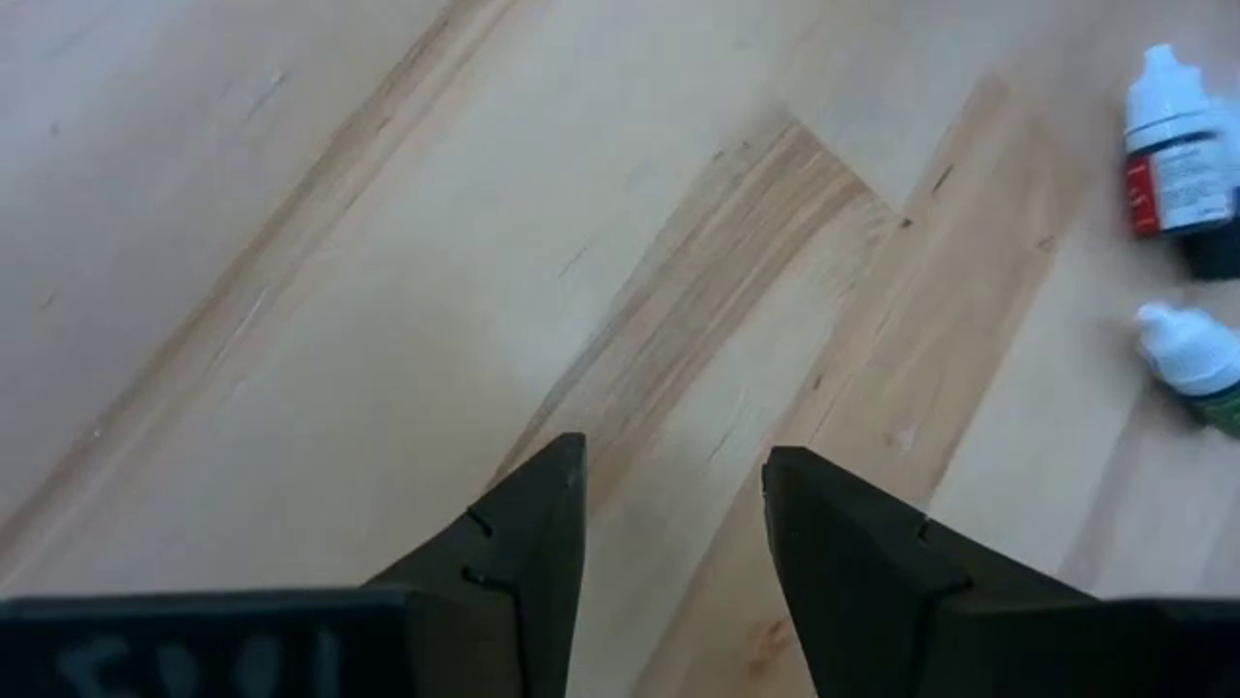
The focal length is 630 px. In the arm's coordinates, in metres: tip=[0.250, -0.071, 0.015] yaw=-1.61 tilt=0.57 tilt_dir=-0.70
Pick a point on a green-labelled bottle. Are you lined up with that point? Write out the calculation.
Green-labelled bottle: at (1198, 369)
Going straight down, the gripper lands at: (651, 459)
Gap right in the picture ≈ 0.138 m
Gap up in the picture ≈ 0.019 m
Picture right, in the arm's axes = (cos(yaw), sin(yaw)) = (cos(-1.61), sin(-1.61)) = (-0.039, -0.999)
Picture up, in the arm's axes = (-sin(yaw), cos(yaw)) = (0.999, -0.039)
Move = gap right * picture right + gap up * picture up = 0.138 * (-0.039, -0.999) + 0.019 * (0.999, -0.039) = (0.014, -0.139) m
Target = tip + move = (0.250, -0.071) + (0.014, -0.139) = (0.264, -0.210) m
Length of the move = sqrt(0.014^2 + (-0.139)^2) = 0.140 m
Lined up (within 0.02 m)? 0.140 >= 0.02, so no
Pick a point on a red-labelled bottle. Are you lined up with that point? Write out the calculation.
Red-labelled bottle: at (1177, 159)
Going straight down, the gripper lands at: (651, 459)
Gap right in the picture ≈ 0.131 m
Gap up in the picture ≈ 0.070 m
Picture right, in the arm's axes = (cos(yaw), sin(yaw)) = (cos(-1.61), sin(-1.61)) = (-0.039, -0.999)
Picture up, in the arm's axes = (-sin(yaw), cos(yaw)) = (0.999, -0.039)
Move = gap right * picture right + gap up * picture up = 0.131 * (-0.039, -0.999) + 0.070 * (0.999, -0.039) = (0.065, -0.134) m
Target = tip + move = (0.250, -0.071) + (0.065, -0.134) = (0.315, -0.205) m
Length of the move = sqrt(0.065^2 + (-0.134)^2) = 0.149 m
Lined up (within 0.02 m)? 0.149 >= 0.02, so no
